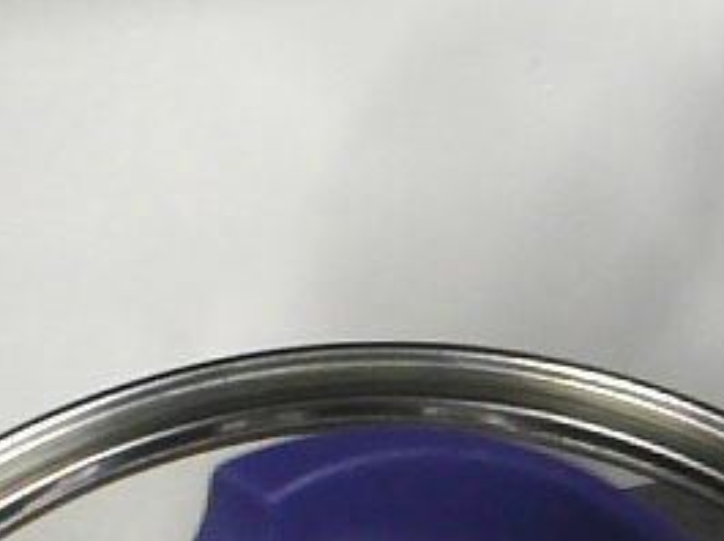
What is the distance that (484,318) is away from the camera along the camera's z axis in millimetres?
470

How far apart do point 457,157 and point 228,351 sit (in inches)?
3.93

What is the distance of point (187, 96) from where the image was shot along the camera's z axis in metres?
0.39

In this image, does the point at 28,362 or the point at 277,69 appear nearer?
the point at 277,69

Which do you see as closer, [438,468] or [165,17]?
[438,468]

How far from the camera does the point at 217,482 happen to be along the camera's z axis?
113mm

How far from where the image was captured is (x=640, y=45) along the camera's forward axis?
42.4cm

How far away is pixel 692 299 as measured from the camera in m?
0.49

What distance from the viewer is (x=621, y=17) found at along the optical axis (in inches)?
16.43

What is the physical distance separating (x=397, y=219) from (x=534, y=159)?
0.160 feet

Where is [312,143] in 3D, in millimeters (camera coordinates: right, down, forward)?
(-15, -39, 413)

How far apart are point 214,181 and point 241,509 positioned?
0.31m

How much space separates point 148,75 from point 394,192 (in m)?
0.09

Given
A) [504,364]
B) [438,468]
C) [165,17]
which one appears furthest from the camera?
[165,17]

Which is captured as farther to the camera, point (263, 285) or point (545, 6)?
point (263, 285)

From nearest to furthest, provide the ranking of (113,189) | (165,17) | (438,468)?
(438,468) < (165,17) < (113,189)

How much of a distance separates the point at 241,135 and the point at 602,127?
11.9cm

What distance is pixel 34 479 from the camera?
0.17m

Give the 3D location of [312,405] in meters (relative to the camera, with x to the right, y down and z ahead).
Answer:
(-0.006, 0.017, 0.170)

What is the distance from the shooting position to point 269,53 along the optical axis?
39.3cm

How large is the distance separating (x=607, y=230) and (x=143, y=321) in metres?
0.16

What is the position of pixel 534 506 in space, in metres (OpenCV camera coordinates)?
(0.014, 0.020, 0.112)

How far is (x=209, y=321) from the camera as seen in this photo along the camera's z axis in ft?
1.44
